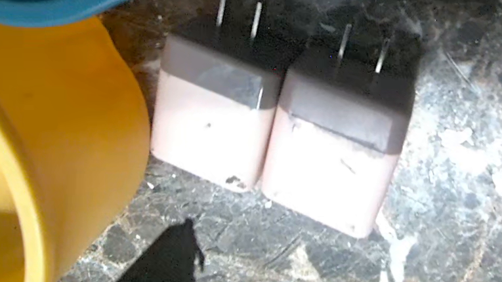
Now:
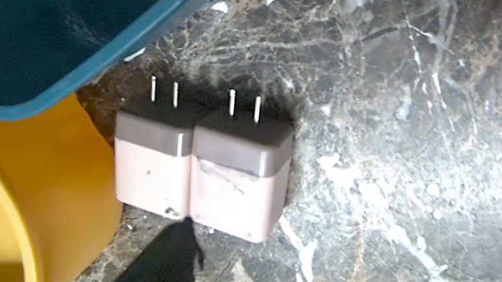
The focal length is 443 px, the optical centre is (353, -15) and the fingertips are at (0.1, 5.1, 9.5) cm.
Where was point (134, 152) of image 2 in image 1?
[188, 94]
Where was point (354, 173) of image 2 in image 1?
[490, 157]
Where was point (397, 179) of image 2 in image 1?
out of view
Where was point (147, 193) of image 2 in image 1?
[202, 152]
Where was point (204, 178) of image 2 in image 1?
[294, 143]
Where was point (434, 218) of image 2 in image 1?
out of view
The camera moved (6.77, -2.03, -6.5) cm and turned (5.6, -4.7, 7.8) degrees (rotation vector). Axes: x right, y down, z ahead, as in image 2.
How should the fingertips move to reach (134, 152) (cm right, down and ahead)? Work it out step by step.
Same point in image 1: (188, 94)
Lens distortion: small
Without the rotation = (188, 94) rotated by (-5.6, 4.7, -7.8) degrees = (243, 157)
Parallax in x = 243 - 134 = 109 px
Pixels from centre = 243 - 353 = -110 px
Depth = (focal length × move right - pixels from centre × move ahead) / parallax = (443 × 6.77 - (-110) × (-6.5)) / 109 = (2999.11 - 715) / 109 = 2284.11 / 109 = 21.0 cm
Right of the camera ≈ -10.3 cm
Down from the camera ≈ 7.4 cm
From the fingertips = (right, down, depth) - fingertips = (-10.3, 7.4, 21.0) - (0.1, 5.1, 9.5) = (-10.4, 2.3, 11.5) cm
Would closing now pinch that exact spot? no
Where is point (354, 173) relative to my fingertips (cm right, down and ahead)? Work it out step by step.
Same point in image 1: (490, 157)
Lens distortion: small
Without the rotation = (490, 157) rotated by (-5.6, 4.7, -7.8) degrees = (565, 191)
Parallax in x = 565 - 354 = 211 px
Pixels from centre = 565 - 353 = 212 px
Depth = (focal length × move right - pixels from centre × move ahead) / parallax = (443 × 6.77 - 212 × (-6.5)) / 211 = (2999.11 - (-1378)) / 211 = 4377.11 / 211 = 20.7 cm
Right of the camera ≈ 0.1 cm
Down from the camera ≈ 8.3 cm
From the fingertips = (right, down, depth) - fingertips = (0.1, 8.3, 20.7) - (0.1, 5.1, 9.5) = (0.0, 3.2, 11.2) cm
Would closing now pinch that exact spot? no
